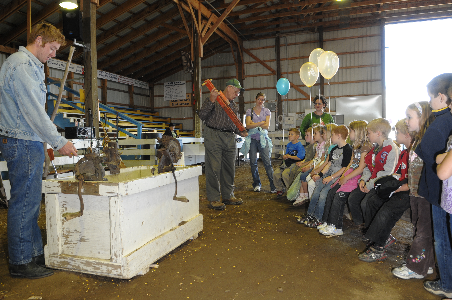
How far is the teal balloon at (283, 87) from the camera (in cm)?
567.6
